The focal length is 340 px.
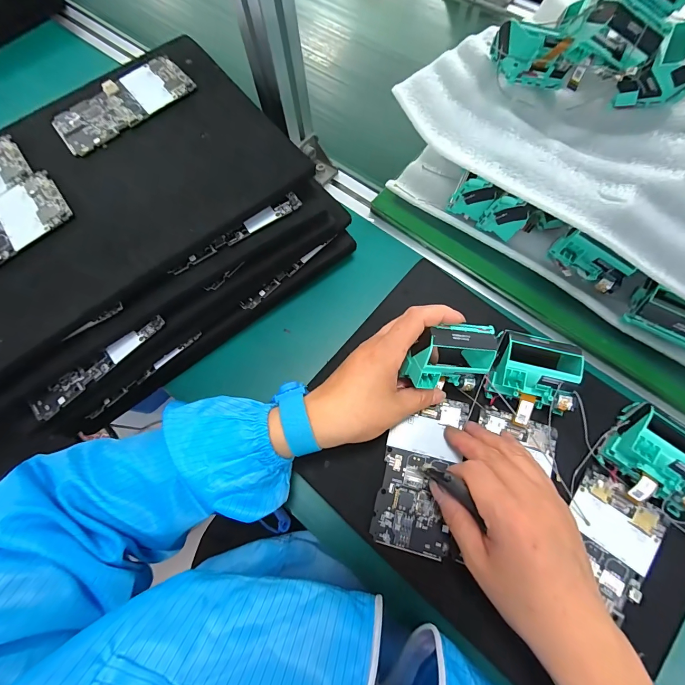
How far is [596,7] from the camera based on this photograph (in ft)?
1.023

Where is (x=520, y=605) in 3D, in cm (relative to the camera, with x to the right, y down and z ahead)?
(10.7, 15.8, 20.2)

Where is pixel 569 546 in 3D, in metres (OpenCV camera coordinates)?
(0.142, 0.127, 0.210)

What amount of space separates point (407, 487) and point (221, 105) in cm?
39.1

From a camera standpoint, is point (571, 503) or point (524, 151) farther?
point (524, 151)

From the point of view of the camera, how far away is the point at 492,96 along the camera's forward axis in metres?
0.352

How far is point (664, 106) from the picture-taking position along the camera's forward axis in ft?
1.080

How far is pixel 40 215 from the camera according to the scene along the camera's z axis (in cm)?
28.9

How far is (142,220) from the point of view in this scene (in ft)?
0.926

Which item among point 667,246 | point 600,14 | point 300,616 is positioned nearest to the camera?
point 300,616

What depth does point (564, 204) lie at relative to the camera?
292mm

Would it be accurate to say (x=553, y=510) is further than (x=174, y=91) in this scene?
No

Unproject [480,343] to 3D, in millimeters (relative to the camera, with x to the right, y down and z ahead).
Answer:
(109, 1, 267)

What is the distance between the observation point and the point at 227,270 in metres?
0.307

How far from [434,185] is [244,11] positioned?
9.57 inches

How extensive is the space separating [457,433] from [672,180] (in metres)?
0.285

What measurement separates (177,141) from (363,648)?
1.369 ft

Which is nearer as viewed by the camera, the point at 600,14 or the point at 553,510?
the point at 553,510

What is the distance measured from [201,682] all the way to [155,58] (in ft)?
1.647

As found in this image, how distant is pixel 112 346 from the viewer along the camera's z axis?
0.288 m

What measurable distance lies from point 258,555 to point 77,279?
1.083 ft

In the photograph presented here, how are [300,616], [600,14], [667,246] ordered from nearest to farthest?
[300,616] → [667,246] → [600,14]

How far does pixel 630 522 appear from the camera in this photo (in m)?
0.274
